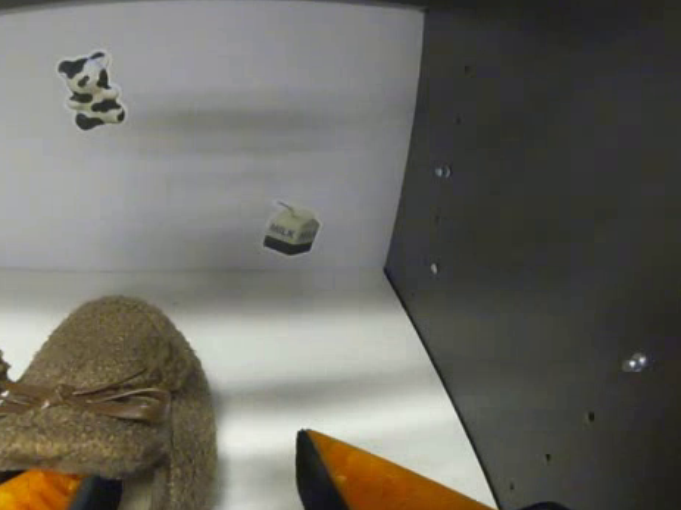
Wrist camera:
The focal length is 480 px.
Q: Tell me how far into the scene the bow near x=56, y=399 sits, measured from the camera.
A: 4.7 inches
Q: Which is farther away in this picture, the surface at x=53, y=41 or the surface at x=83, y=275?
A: the surface at x=83, y=275
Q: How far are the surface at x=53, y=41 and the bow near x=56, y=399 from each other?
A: 8.8 inches
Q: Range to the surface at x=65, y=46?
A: 8.2 inches
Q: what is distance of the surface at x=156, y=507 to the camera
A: 4.2 inches
